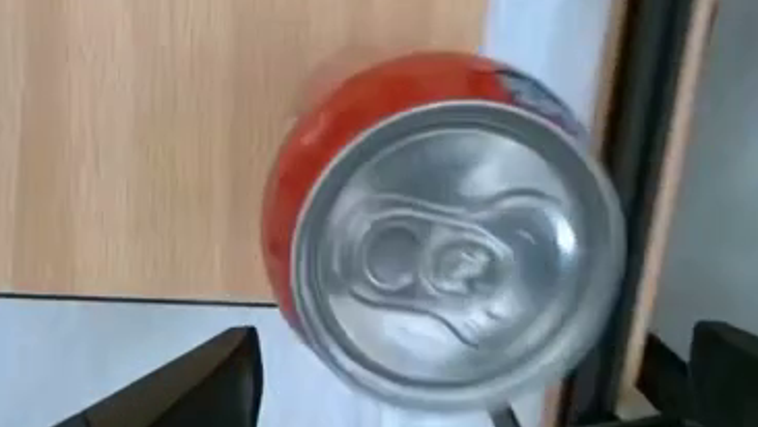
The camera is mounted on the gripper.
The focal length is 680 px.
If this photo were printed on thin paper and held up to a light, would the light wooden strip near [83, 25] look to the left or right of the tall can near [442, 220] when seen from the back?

Right.

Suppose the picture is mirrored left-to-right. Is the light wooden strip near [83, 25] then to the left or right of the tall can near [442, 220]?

Right.

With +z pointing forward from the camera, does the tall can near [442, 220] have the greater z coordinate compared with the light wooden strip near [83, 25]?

No.

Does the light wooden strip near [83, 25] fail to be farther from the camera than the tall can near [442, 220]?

No.

